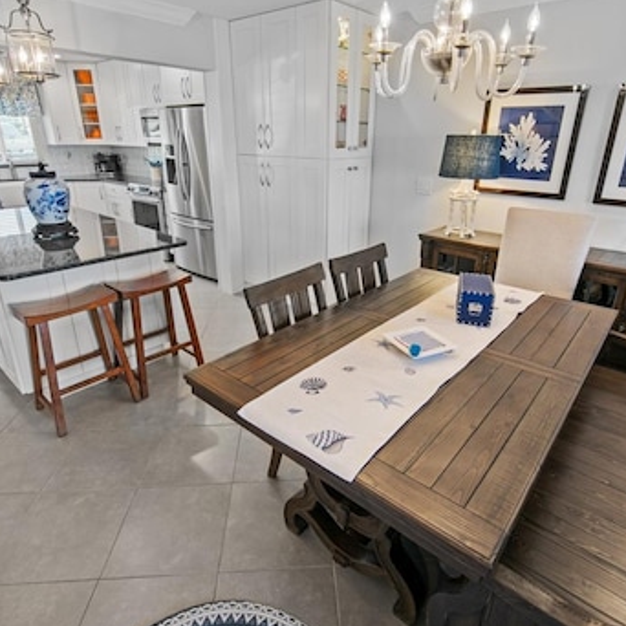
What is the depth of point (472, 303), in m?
1.73
